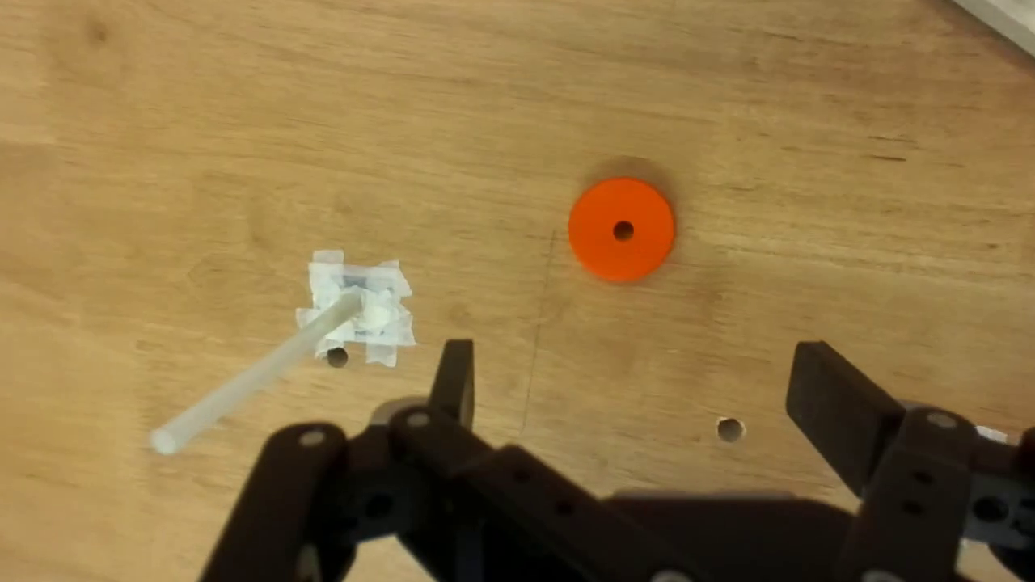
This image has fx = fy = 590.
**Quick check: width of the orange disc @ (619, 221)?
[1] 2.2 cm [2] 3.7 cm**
2

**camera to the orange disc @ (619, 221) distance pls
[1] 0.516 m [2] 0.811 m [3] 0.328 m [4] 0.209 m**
4

